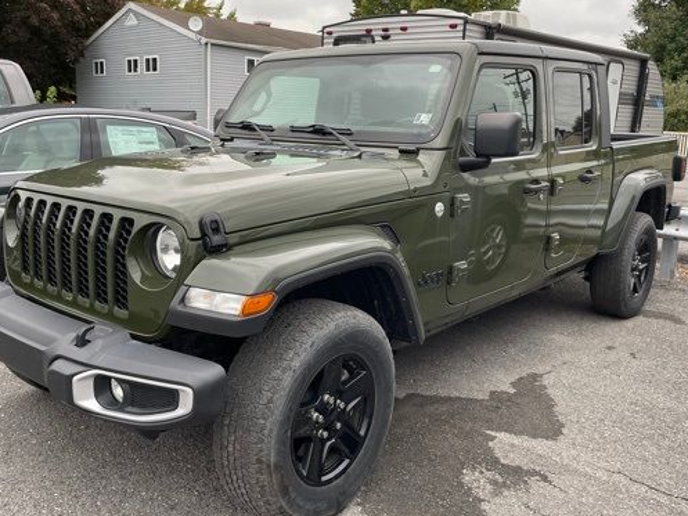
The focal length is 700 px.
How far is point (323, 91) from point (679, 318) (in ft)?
11.5

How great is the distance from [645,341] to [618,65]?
10.1m

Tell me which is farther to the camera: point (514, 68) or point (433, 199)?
point (514, 68)

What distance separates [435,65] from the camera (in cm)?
352

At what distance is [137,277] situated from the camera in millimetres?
2450

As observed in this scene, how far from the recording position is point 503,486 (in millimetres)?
3061

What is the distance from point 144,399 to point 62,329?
1.60 feet

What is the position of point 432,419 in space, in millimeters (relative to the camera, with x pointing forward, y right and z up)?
(3631, 452, -830)

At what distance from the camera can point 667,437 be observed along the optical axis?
358cm

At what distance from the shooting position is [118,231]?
8.19 ft

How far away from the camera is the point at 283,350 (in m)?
2.49

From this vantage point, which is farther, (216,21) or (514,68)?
(216,21)

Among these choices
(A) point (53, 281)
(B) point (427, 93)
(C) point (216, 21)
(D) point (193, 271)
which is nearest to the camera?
(D) point (193, 271)

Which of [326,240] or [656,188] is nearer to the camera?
[326,240]

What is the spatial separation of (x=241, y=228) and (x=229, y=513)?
1165mm

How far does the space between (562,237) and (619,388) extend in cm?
94

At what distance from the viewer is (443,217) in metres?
3.30

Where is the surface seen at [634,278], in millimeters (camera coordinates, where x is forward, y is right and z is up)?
(5476, 2210, -157)

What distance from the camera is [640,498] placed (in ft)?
9.93

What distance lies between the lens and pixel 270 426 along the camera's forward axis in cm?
241

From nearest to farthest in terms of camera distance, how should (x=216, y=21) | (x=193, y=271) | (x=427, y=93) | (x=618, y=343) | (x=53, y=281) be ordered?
(x=193, y=271), (x=53, y=281), (x=427, y=93), (x=618, y=343), (x=216, y=21)

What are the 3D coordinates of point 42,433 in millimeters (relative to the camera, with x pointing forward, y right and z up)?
(3285, -1441, -839)

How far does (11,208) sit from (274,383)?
5.09 feet
